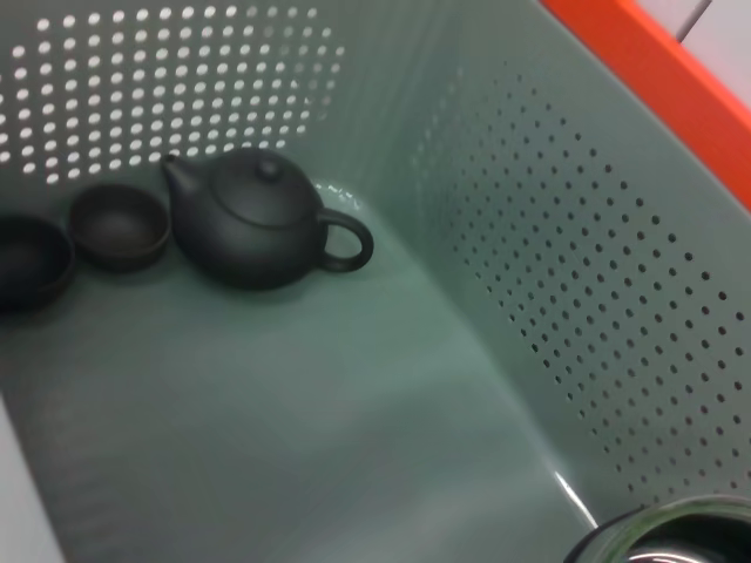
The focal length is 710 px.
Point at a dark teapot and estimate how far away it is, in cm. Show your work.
Location: (251, 219)
Edge pixels: (172, 226), (335, 211)
Size in pixels = √((335 − 172)² + (226 − 211)²) = 164 px
Actual size ≈ 8.3 cm
Depth = focal length × actual size / size in pixels = 710 × 8.3 / 164 = 35.9 cm
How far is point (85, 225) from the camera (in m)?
0.352
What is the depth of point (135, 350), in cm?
34.2
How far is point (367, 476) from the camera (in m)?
0.342
